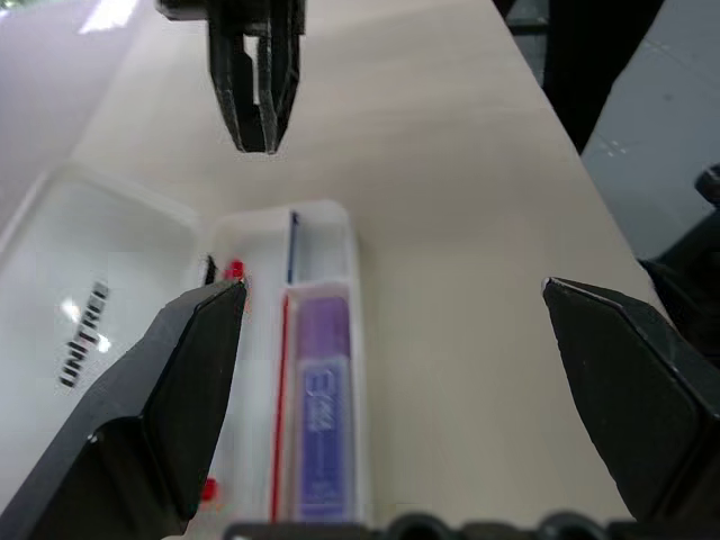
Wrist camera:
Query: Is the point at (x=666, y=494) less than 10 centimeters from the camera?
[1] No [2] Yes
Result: 2
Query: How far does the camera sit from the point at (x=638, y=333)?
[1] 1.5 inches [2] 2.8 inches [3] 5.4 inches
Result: 2
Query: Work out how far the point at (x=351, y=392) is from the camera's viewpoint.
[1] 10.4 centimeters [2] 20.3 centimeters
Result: 2
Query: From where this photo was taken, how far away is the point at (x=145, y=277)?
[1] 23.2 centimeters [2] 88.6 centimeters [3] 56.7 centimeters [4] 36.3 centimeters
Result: 1
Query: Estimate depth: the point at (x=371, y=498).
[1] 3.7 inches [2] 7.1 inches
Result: 2
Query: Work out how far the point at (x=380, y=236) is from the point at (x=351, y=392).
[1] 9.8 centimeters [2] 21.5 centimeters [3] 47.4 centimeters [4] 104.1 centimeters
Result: 1
